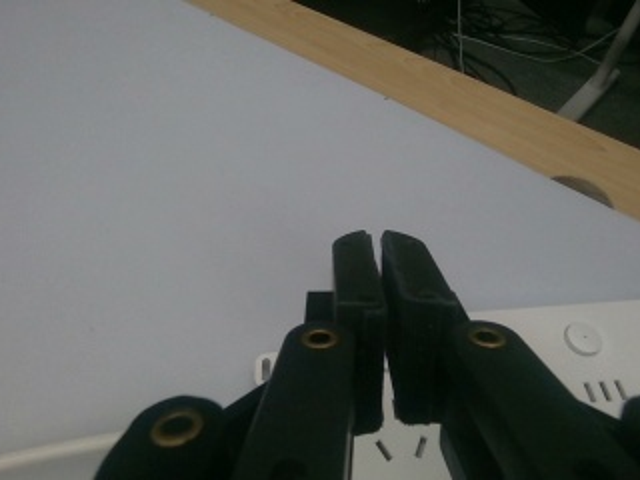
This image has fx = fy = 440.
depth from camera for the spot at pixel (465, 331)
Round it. Approximately 7 cm.
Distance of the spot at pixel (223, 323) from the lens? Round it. Approximately 22 cm.
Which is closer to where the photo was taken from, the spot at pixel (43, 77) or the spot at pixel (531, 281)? The spot at pixel (531, 281).
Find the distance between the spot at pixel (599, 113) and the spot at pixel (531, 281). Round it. Approximately 154 cm.
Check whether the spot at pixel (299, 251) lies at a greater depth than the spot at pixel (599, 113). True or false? False.
